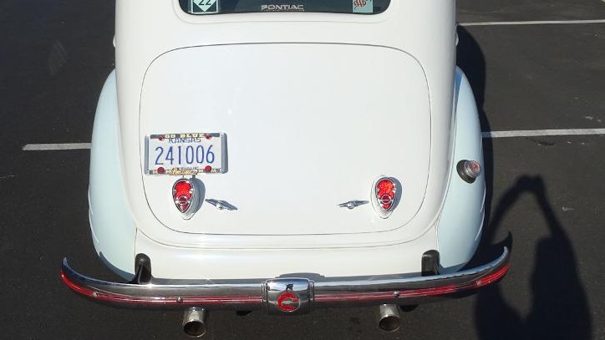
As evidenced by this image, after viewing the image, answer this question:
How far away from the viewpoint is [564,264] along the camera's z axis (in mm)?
4552

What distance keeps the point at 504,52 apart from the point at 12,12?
617 centimetres

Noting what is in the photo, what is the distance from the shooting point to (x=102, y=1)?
10.3 m

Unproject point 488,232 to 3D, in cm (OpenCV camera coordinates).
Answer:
(118, 40, 482)

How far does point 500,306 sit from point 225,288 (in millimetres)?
1689

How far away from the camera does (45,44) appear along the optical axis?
8.42m

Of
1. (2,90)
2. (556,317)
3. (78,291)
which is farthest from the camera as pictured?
(2,90)

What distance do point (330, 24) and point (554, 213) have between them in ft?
7.79

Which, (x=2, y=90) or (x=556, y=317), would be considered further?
(x=2, y=90)

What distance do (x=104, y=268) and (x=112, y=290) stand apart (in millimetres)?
1153

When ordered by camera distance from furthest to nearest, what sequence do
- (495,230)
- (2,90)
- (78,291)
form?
(2,90) > (495,230) > (78,291)

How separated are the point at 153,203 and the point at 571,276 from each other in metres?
2.49

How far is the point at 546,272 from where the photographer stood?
447cm

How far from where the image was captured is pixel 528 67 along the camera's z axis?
775cm

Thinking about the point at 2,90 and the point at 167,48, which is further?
the point at 2,90

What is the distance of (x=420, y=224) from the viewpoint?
11.8 ft

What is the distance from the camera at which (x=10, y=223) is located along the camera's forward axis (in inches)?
195

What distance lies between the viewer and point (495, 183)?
5431 millimetres

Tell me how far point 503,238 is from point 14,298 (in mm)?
2940

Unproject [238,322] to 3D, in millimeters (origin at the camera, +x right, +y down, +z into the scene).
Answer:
(-343, 814, 4071)

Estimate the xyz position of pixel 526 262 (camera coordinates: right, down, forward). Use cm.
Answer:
(135, 56, 455)

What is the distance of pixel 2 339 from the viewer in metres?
3.91
